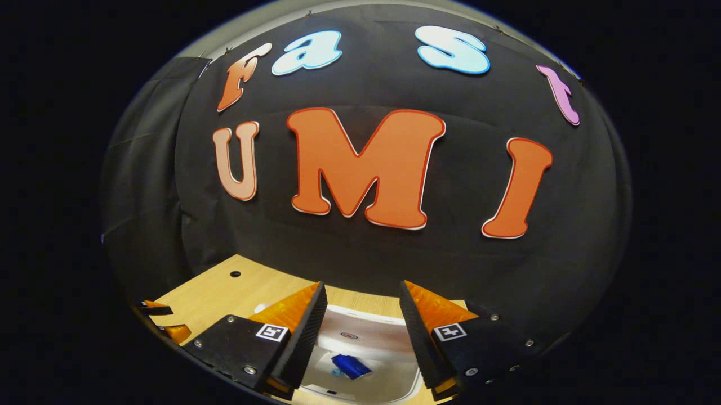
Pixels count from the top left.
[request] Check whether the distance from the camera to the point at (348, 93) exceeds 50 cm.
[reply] no
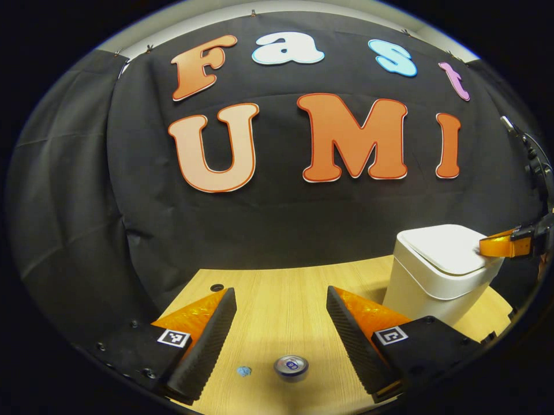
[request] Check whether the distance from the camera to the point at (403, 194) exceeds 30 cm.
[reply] yes
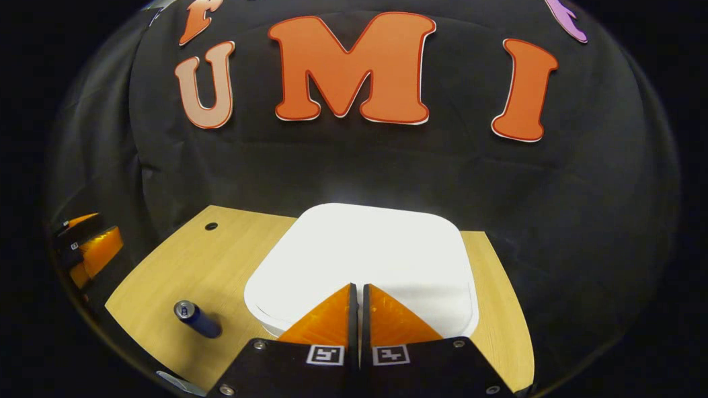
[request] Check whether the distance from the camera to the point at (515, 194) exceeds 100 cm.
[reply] no
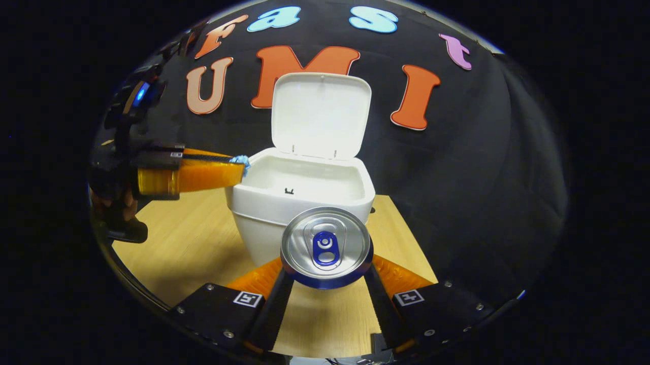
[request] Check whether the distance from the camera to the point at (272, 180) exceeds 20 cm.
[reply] yes
